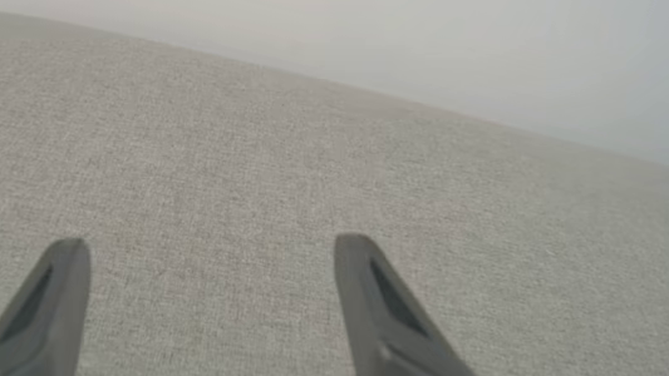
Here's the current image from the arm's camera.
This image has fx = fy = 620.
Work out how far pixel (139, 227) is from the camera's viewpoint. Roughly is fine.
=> 0.27 metres
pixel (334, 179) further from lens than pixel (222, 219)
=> yes
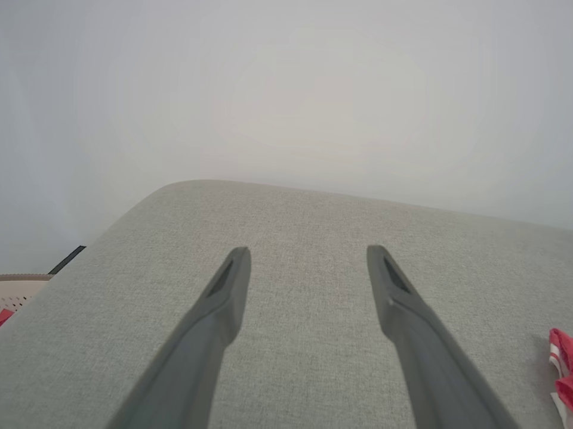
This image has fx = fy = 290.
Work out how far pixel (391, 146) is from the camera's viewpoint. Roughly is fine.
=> 0.57 metres
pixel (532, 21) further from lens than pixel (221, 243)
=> yes
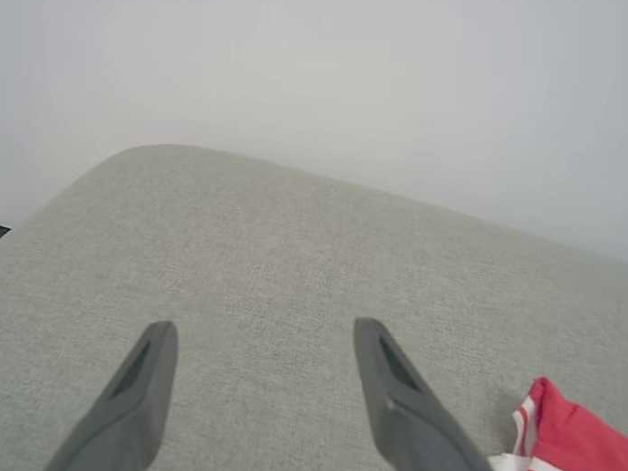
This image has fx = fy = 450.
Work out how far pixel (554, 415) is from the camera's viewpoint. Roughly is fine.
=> 0.24 metres
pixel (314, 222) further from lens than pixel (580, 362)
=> yes
